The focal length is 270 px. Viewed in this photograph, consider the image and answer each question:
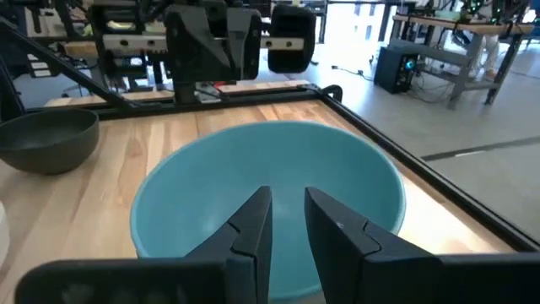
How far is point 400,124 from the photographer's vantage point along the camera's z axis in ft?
8.54

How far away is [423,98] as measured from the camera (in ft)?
10.59

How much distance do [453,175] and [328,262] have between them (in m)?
2.25

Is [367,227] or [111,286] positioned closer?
[111,286]

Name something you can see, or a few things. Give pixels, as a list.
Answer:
- black bowl (46, 139)

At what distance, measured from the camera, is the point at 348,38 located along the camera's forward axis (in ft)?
15.51

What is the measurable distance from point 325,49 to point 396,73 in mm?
1909

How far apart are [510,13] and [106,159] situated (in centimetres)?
378.5

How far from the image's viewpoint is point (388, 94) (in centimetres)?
331.7

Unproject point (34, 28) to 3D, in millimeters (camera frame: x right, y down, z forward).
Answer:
(-1322, -684, 1538)

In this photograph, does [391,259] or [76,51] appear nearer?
[391,259]

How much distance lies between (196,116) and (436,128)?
2.57m

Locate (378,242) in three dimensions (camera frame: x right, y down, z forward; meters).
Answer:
(0.026, 0.022, 0.065)

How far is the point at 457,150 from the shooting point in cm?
220.6

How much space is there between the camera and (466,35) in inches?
113.69

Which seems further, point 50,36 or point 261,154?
point 50,36

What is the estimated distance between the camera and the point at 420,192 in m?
0.43

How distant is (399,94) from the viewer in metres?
3.32
